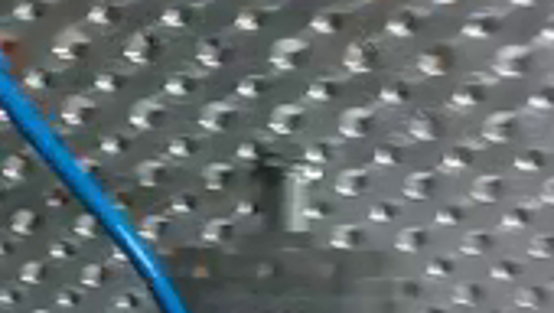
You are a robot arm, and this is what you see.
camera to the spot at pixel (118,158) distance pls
about 293 mm
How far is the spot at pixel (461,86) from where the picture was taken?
about 279 mm
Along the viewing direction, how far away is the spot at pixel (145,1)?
about 268 mm
